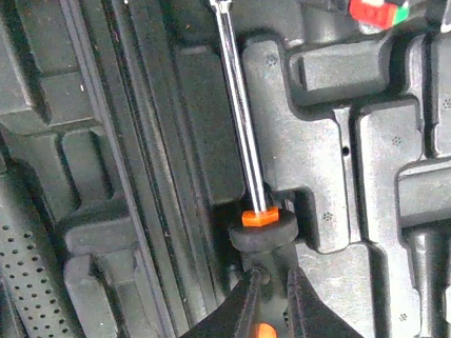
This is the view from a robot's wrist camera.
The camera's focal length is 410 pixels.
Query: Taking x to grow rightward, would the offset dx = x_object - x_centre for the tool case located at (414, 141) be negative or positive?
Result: positive
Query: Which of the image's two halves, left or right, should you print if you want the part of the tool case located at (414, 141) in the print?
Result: right
